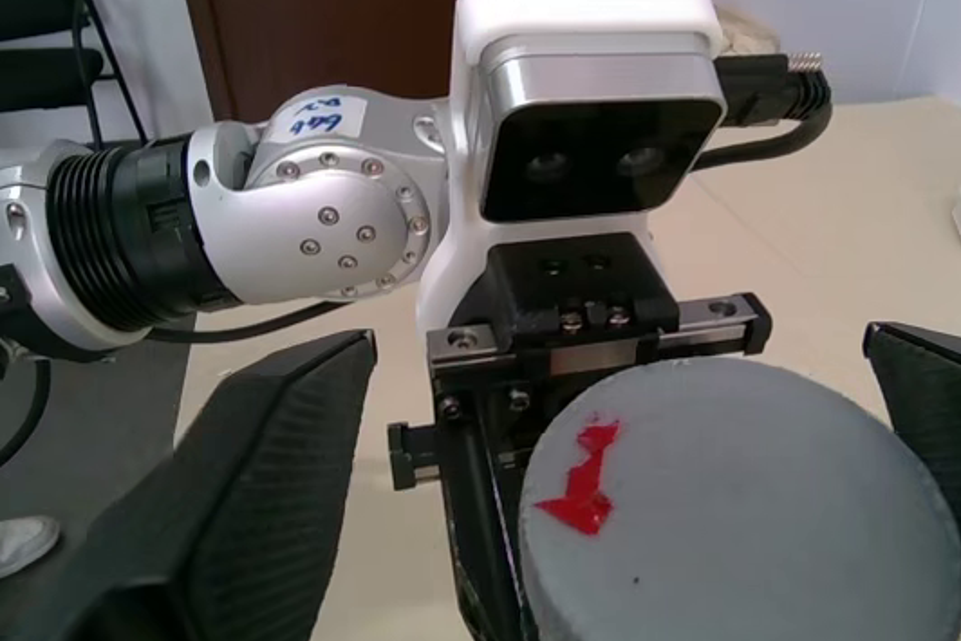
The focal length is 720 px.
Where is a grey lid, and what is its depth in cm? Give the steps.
Location: (741, 524)
Edges: (519, 538), (960, 538)
Apparent size = 960 − 519 = 441 px
Actual size ≈ 4.6 cm
Distance from the camera = focal length × actual size ÷ apparent size = 720 × 4.6 ÷ 441 = 7.5 cm
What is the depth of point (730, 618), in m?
0.07
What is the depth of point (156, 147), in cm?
21.7
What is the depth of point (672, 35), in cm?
12.1
